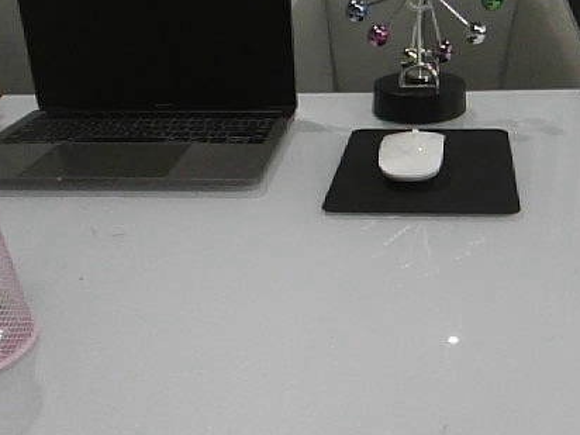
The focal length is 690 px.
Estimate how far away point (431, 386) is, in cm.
38.2
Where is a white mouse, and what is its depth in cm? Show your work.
Location: (408, 156)
Endpoints: (379, 155), (442, 155)
Apparent size = 442 - 379 = 63 px
Actual size ≈ 5.7 cm
Depth = focal length × actual size / apparent size = 690 × 5.7 / 63 = 62.4 cm
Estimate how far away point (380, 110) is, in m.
0.775
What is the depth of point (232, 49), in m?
0.767
